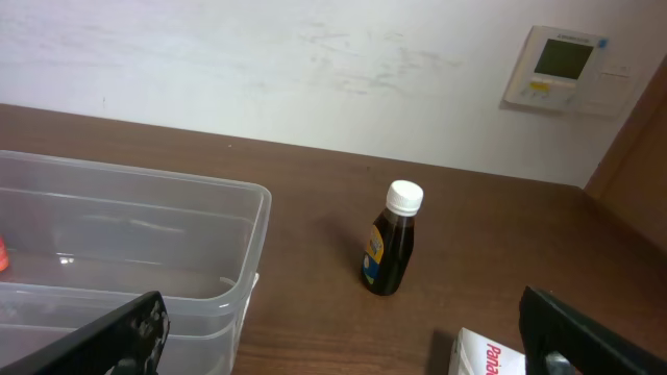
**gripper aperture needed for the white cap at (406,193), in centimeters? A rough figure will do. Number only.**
3

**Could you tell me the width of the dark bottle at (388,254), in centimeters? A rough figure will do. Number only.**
4

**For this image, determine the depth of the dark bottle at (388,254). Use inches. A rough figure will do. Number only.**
12

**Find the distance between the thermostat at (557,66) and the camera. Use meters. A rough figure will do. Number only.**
0.58

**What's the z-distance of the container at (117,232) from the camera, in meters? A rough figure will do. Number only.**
0.30

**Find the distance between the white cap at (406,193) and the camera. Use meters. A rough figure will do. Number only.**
0.29

